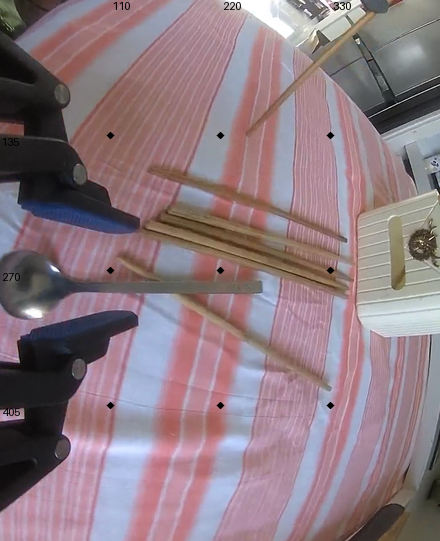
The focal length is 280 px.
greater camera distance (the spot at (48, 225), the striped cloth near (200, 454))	the striped cloth near (200, 454)
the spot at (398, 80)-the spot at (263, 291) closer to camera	the spot at (263, 291)
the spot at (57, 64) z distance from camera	138 mm
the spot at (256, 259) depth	216 mm
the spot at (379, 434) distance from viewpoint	314 mm
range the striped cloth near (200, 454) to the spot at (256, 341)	96 mm
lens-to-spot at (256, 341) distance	206 mm
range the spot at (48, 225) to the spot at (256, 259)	152 mm
